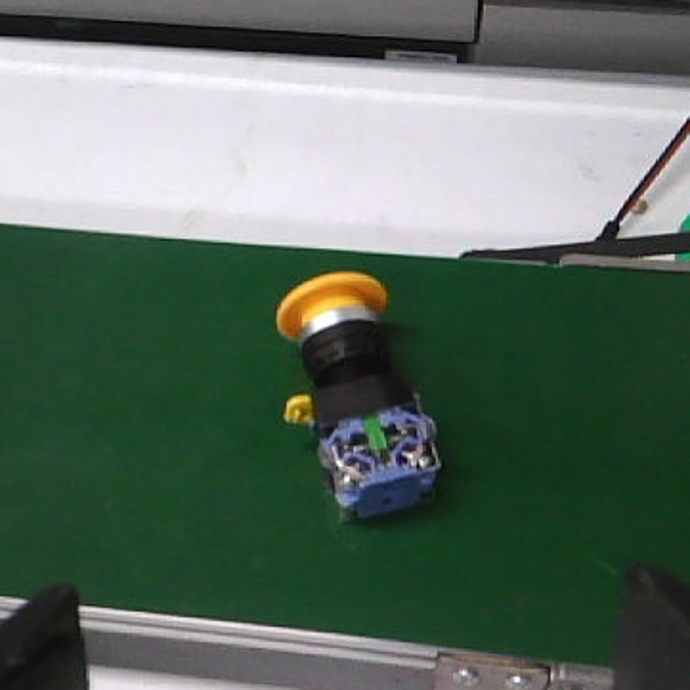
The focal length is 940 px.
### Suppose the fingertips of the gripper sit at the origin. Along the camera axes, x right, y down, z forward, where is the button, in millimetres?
3, -26, 169

